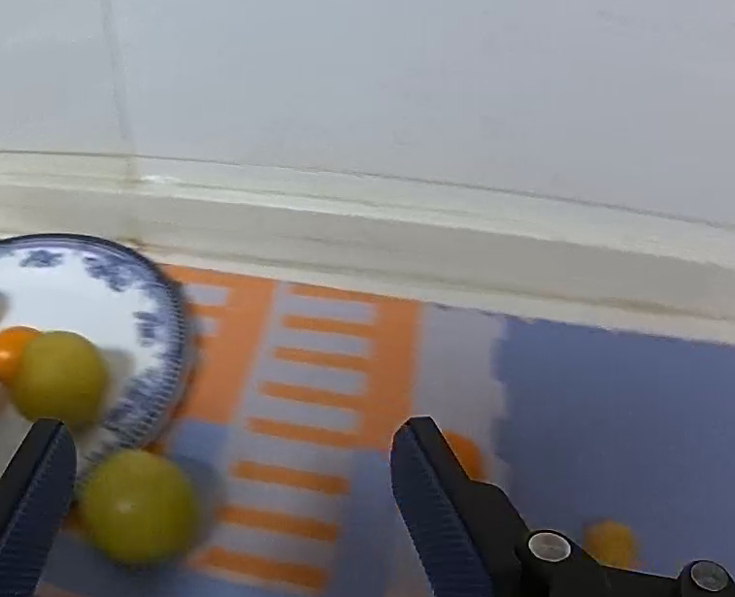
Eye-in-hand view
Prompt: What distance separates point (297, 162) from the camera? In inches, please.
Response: About 13.9 inches

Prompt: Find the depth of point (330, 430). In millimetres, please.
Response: About 287 millimetres

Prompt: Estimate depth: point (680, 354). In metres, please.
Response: About 0.340 metres

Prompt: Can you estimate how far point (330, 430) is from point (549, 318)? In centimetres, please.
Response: About 15.6 centimetres

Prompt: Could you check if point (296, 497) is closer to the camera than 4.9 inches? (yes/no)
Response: No

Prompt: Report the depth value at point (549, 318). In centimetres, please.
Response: About 35.9 centimetres

